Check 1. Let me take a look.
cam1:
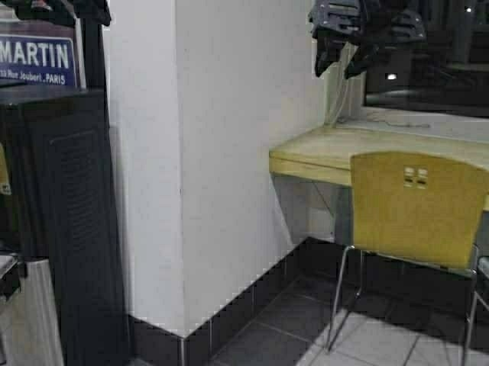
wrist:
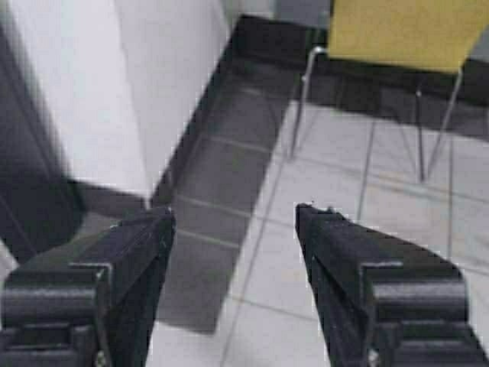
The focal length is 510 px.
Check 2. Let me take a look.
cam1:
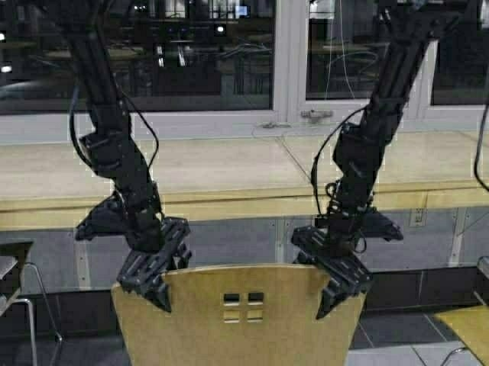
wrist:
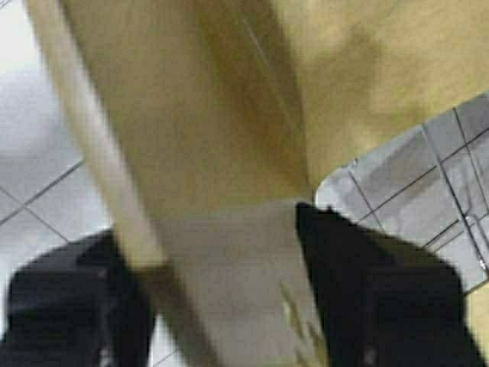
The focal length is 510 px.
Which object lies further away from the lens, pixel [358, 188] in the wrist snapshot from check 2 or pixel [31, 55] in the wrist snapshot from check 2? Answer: Pixel [358, 188] in the wrist snapshot from check 2.
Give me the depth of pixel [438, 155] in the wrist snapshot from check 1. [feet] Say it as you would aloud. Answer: Five feet.
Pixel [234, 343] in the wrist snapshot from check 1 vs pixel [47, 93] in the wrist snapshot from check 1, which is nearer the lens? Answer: Pixel [47, 93] in the wrist snapshot from check 1.
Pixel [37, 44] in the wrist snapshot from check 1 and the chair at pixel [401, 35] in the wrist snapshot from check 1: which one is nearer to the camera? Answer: Pixel [37, 44] in the wrist snapshot from check 1.
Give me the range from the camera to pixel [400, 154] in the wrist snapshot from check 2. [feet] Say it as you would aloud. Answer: Four feet.
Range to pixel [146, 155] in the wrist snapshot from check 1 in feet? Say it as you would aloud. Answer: Four feet.
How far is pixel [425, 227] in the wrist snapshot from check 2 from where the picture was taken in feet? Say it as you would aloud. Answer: Four feet.
